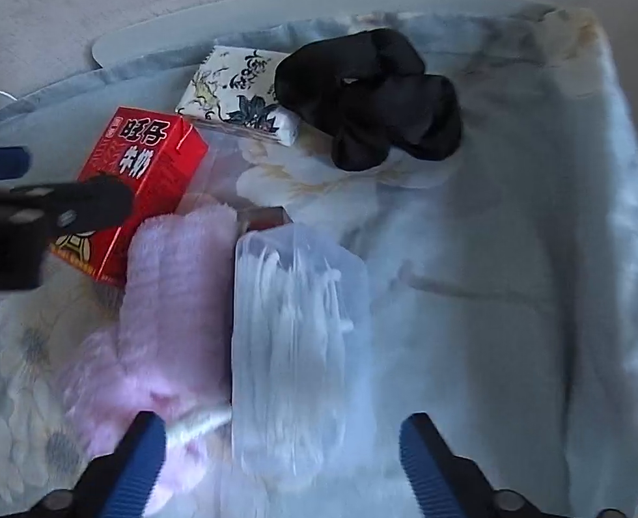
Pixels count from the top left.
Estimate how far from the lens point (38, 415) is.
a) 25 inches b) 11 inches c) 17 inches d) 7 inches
d
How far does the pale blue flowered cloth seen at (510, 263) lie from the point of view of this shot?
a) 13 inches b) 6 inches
b
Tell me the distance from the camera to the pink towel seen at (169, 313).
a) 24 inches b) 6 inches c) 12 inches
b
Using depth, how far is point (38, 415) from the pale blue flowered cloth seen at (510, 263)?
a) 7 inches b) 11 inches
b
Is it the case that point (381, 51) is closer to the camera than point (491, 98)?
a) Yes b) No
a
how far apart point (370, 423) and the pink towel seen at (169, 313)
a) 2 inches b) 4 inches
b
